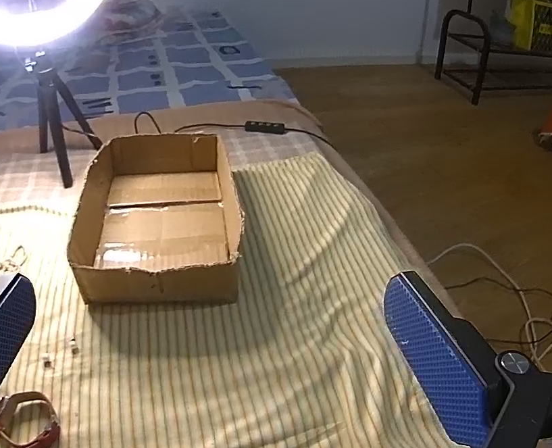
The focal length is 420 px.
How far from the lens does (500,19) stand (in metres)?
1.660

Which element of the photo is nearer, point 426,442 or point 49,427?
point 49,427

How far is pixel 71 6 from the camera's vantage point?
0.457 m

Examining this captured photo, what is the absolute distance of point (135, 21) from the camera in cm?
116.0

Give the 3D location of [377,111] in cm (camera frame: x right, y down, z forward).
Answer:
(41.9, -44.0, 161.1)

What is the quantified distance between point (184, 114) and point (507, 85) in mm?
1922

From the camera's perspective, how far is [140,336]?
1.256 ft

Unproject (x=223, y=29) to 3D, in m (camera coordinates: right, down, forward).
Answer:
(-0.174, -0.683, 1.347)

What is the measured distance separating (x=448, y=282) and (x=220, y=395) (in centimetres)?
71.3

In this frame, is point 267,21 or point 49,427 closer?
point 49,427

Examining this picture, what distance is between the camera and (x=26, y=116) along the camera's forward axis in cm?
74.4

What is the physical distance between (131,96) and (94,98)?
0.088m

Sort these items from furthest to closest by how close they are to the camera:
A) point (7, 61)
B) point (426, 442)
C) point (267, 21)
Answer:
point (267, 21) → point (7, 61) → point (426, 442)

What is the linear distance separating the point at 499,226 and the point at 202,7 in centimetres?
147.0

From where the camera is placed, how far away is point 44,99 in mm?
523

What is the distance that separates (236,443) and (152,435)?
0.226 feet

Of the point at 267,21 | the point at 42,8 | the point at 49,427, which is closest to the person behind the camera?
the point at 49,427

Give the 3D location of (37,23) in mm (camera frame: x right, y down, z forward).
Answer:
(-323, -268, 452)

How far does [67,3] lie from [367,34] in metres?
1.805

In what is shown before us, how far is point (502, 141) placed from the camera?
1458 mm

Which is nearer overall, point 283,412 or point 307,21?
point 283,412

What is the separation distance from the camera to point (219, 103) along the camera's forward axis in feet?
2.642

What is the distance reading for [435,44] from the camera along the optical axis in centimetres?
207.4
